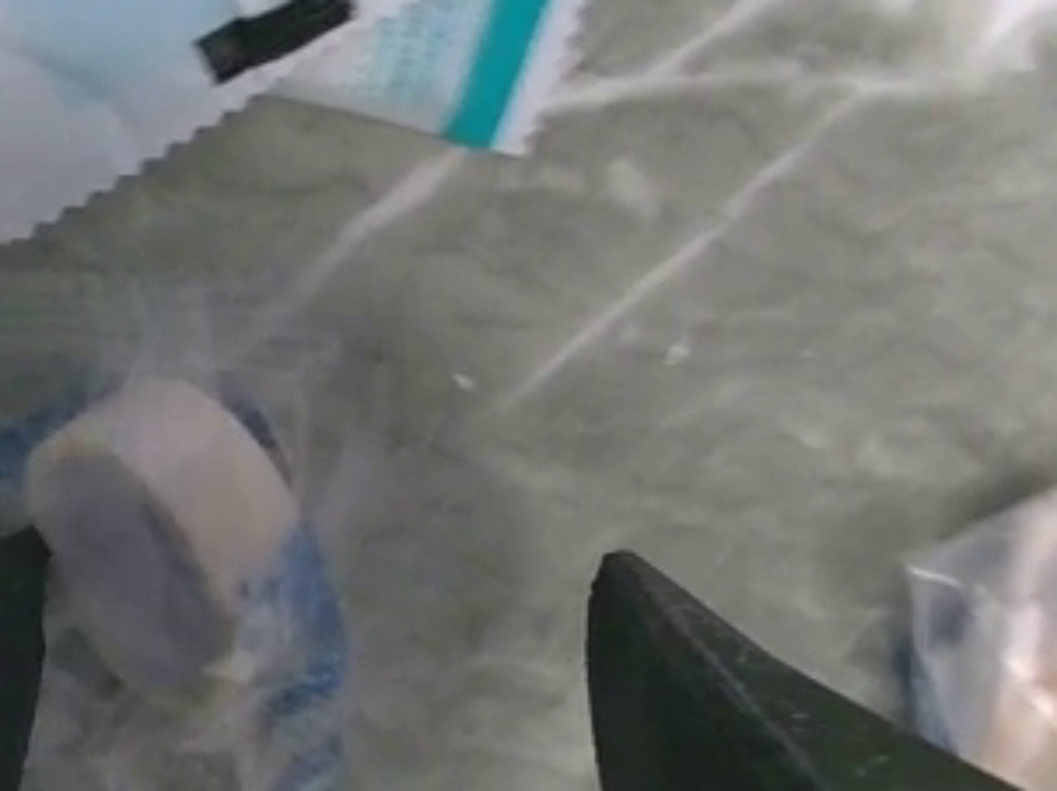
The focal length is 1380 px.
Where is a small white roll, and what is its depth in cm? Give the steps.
Position in the image: (166, 505)
Edges: (109, 395), (242, 677)
Apparent size = sqrt((242 - 109)^2 + (677 - 395)^2) = 312 px
Real size: about 3.3 cm
Distance from the camera = focal length * real size / apparent size = 1380 * 3.3 / 312 = 14.6 cm
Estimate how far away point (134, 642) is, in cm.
14.5
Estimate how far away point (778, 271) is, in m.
0.175
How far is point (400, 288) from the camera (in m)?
0.159
